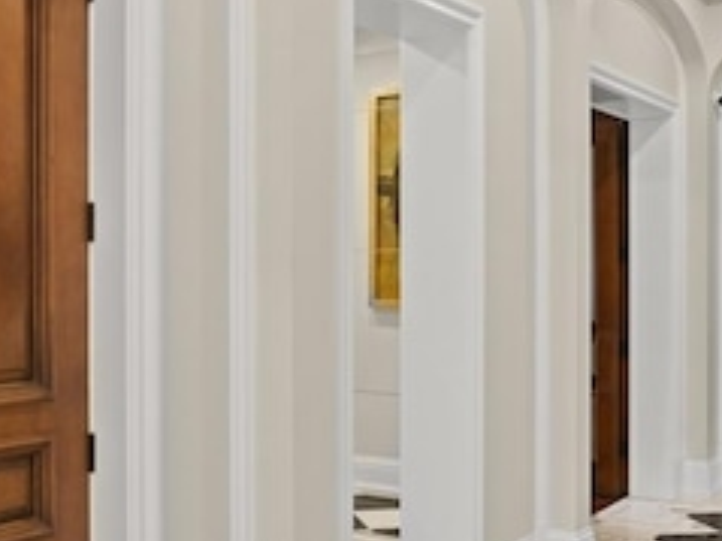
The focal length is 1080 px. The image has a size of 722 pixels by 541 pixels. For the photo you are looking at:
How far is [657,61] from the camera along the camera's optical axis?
6.39 m

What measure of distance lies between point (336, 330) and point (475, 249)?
44.9 inches

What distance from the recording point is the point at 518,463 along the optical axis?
181 inches

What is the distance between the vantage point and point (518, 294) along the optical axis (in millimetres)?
4616

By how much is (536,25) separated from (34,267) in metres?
2.90

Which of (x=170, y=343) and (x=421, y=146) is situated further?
(x=421, y=146)

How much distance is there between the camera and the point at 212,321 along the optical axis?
9.50 feet

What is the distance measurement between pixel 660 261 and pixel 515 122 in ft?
7.89

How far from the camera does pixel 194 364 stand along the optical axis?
2831 mm

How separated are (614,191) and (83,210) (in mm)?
4684

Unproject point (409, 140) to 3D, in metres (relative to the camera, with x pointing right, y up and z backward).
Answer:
(0.19, 0.52, -4.40)

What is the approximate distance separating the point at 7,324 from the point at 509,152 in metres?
2.60

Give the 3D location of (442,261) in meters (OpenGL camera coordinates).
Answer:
(0.31, 0.03, -4.32)

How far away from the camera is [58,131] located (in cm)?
257

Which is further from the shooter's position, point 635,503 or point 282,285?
point 635,503

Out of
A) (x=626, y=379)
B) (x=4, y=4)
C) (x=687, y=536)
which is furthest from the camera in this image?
(x=626, y=379)

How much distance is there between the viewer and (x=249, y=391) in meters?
3.00

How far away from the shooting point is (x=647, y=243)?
669 cm

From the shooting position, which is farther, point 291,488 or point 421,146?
point 421,146

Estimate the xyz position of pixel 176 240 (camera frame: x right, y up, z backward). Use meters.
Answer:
(-0.48, 0.08, -2.76)

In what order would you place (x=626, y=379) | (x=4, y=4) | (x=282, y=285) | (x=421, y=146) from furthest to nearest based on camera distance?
(x=626, y=379) → (x=421, y=146) → (x=282, y=285) → (x=4, y=4)

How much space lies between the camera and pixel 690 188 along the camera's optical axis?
22.0ft

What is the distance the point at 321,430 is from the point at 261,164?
0.80 metres
